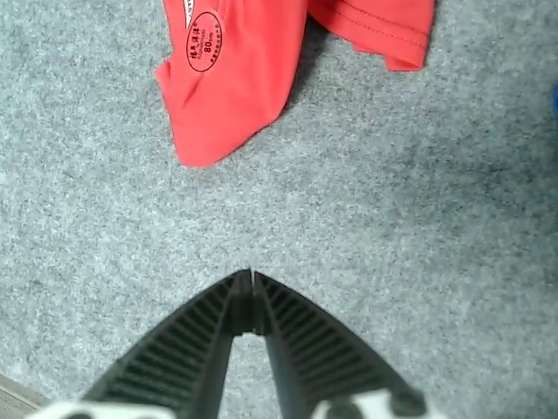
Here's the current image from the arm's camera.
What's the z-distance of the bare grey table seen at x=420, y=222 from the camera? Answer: Depth: 9.1 in.
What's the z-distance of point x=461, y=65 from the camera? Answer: Depth: 8.8 in.
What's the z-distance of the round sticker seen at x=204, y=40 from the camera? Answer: Depth: 9.3 in.
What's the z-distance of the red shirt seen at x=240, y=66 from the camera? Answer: Depth: 9.3 in.
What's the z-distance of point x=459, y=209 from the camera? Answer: Depth: 8.9 in.
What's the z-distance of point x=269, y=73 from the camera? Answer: Depth: 9.0 in.
